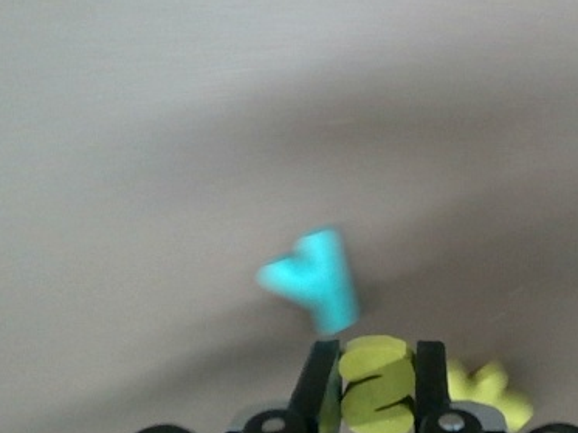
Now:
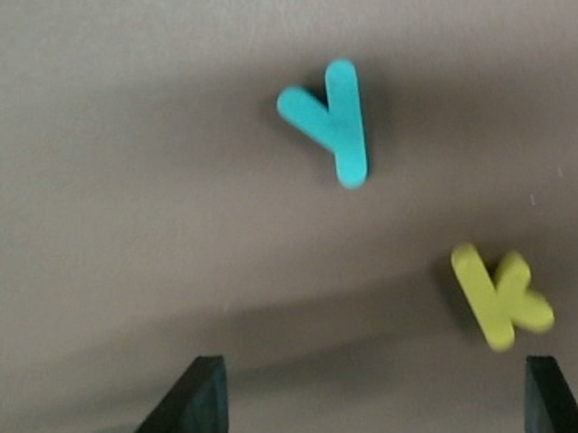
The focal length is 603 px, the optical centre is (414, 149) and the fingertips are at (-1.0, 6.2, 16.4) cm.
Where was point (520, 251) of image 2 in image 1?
[500, 360]
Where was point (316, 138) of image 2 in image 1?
[298, 298]
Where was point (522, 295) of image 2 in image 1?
[502, 393]
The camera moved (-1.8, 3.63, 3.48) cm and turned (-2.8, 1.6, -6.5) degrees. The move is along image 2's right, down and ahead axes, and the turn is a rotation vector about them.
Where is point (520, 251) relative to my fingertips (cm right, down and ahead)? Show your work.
Match in image 1: (500, 360)
Lens distortion: small
Corrected for the turn = (500, 360) rotated by (2.8, -1.6, 6.5) degrees = (459, 334)
Parallax in y = 334 - 251 = 83 px
Pixels from centre = 334 - 149 = 185 px
Depth = (focal length × move down - pixels from centre × move ahead) / parallax = (603 × 3.63 - 185 × 3.48) / 83 = (2188.89 - 643.8) / 83 = 1545.09 / 83 = 18.6 cm
Right of the camera = (x - centre x) × depth / focal length = (520 - 414) × 18.6 / 603 = 3.3 cm
Down from the camera = (y - centre y) × depth / focal length = (251 - 149) × 18.6 / 603 = 3.1 cm
Offset = (right, down, depth) - fingertips = (3.3, 3.1, 18.6) - (-1.0, 6.2, 16.4) = (4.3, -3.1, 2.2) cm
Between the fingers? no
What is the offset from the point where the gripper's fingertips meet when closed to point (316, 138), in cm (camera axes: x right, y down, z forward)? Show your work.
Match in image 1: (298, 298)
Lens distortion: small
Corrected for the turn = (298, 298) rotated by (2.8, -1.6, 6.5) degrees = (267, 253)
Parallax in y = 253 - 138 = 115 px
Pixels from centre = 253 - 149 = 104 px
Depth = (focal length × move down - pixels from centre × move ahead) / parallax = (603 × 3.63 - 104 × 3.48) / 115 = (2188.89 - 361.92) / 115 = 1826.97 / 115 = 15.9 cm
Right of the camera = (x - centre x) × depth / focal length = (316 - 414) × 15.9 / 603 = -2.6 cm
Down from the camera = (y - centre y) × depth / focal length = (138 - 149) × 15.9 / 603 = -0.3 cm
Offset = (right, down, depth) - fingertips = (-2.6, -0.3, 15.9) - (-1.0, 6.2, 16.4) = (-1.6, -6.5, -0.5) cm
Between the fingers? no
